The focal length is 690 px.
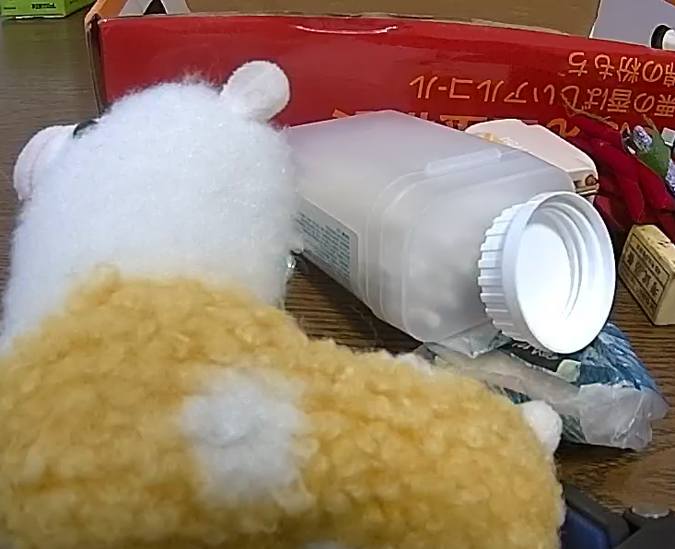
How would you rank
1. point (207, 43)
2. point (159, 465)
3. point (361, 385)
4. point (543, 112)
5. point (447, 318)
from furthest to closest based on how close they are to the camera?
1. point (543, 112)
2. point (207, 43)
3. point (447, 318)
4. point (361, 385)
5. point (159, 465)

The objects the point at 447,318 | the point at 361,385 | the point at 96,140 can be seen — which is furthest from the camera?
the point at 447,318

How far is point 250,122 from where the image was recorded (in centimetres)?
13.6

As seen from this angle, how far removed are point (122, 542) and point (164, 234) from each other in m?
0.051

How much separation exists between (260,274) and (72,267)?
0.105 feet

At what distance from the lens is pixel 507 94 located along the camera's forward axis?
0.253m

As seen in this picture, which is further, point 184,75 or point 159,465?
point 184,75

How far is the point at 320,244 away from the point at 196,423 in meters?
0.118

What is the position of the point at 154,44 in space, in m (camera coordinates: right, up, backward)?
(-0.065, 0.083, -0.232)

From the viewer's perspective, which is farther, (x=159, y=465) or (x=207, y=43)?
(x=207, y=43)

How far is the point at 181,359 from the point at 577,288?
11.9 cm

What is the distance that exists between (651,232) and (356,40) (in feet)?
0.404

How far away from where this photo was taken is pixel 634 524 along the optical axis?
0.312 feet

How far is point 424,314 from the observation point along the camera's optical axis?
0.588 ft

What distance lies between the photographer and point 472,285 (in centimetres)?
17.5

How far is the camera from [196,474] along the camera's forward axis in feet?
0.269

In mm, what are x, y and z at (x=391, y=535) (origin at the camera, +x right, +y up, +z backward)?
(8, -36, -90)

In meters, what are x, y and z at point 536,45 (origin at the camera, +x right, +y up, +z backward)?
(0.075, 0.086, -0.241)

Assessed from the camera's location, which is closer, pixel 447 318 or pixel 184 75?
pixel 447 318

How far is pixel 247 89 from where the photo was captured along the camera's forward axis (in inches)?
5.52

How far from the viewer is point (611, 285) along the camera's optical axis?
178mm

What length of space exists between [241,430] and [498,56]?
7.83 inches

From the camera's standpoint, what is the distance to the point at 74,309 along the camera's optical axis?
0.309 feet
